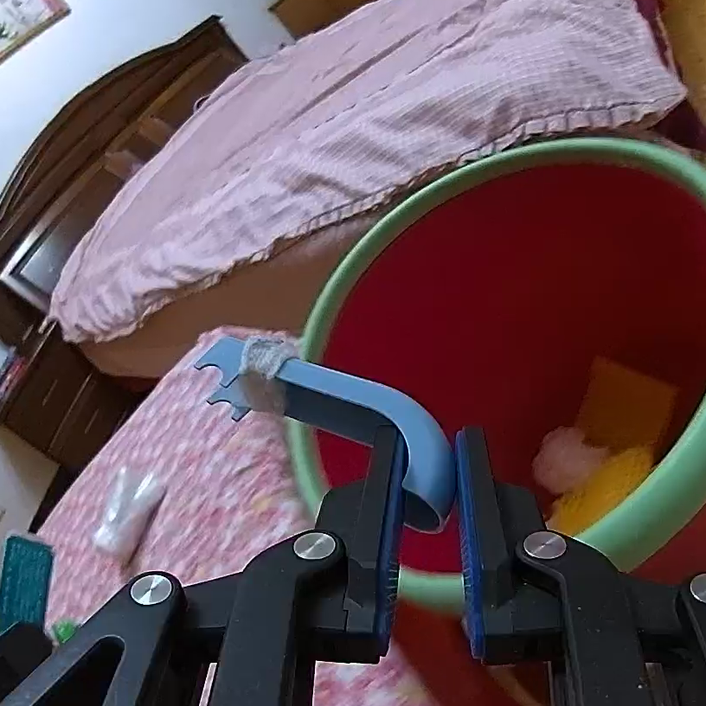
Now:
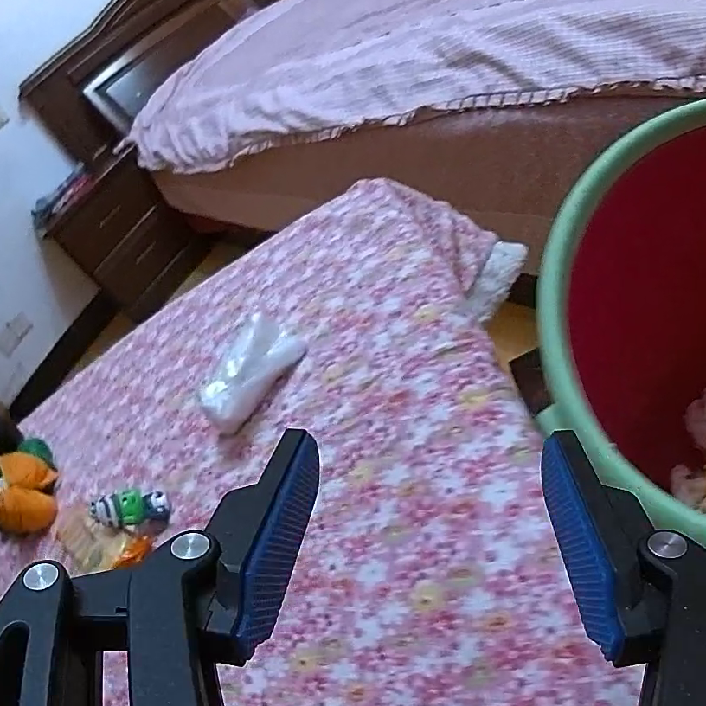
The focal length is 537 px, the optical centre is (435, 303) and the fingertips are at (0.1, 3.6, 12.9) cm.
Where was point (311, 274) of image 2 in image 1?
[170, 425]
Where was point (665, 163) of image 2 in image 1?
[419, 242]
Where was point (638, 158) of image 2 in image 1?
[385, 246]
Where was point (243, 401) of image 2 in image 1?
[124, 537]
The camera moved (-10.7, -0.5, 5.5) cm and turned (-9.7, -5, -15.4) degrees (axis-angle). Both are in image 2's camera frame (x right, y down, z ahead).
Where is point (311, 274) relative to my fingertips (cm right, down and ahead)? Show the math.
In image 1: (170, 425)
Lens distortion: too large to triangulate
Depth by eye ≈ 36.3 cm
Right of the camera = (x - centre x) * depth / focal length = (311 - 435) * 36.3 / 537 = -8.4 cm
Down from the camera = (y - centre y) * depth / focal length = (274 - 303) * 36.3 / 537 = -2.0 cm
Offset = (right, down, depth) - fingertips = (-8.4, -2.0, 36.3) - (0.1, 3.6, 12.9) = (-8.5, -5.6, 23.4) cm
Is that point where the fingertips would close? no
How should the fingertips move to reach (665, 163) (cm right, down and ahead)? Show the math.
In image 1: (419, 242)
Lens distortion: too large to triangulate
Depth by eye ≈ 26.2 cm
Right of the camera ≈ 12.4 cm
Down from the camera ≈ -7.5 cm
Offset = (right, down, depth) - fingertips = (12.4, -7.5, 26.2) - (0.1, 3.6, 12.9) = (12.3, -11.1, 13.3) cm
Is that point where the fingertips would close? no
